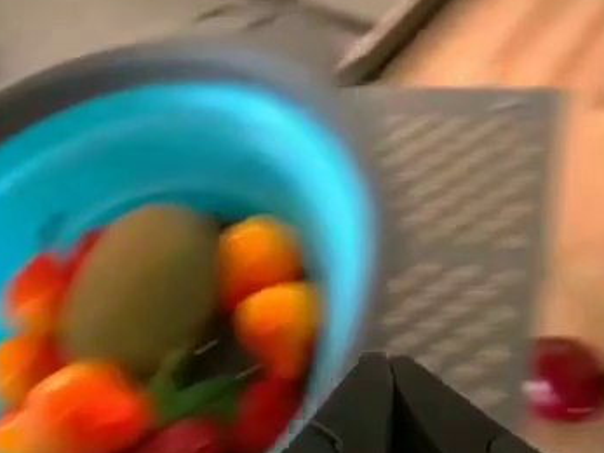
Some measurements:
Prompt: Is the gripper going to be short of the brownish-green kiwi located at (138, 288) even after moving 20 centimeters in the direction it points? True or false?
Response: False

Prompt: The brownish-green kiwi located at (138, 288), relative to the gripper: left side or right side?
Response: Left

